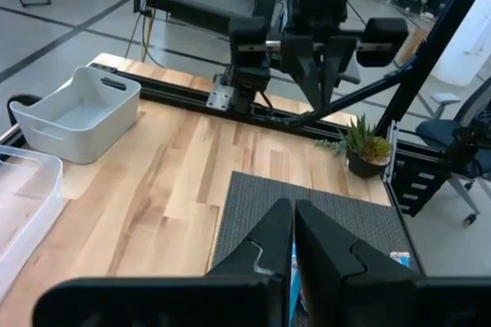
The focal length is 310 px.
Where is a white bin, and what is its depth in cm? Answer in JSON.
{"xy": [62, 130], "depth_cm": 48.7}
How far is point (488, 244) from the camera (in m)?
1.905
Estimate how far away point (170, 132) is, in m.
0.661
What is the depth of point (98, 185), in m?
0.514
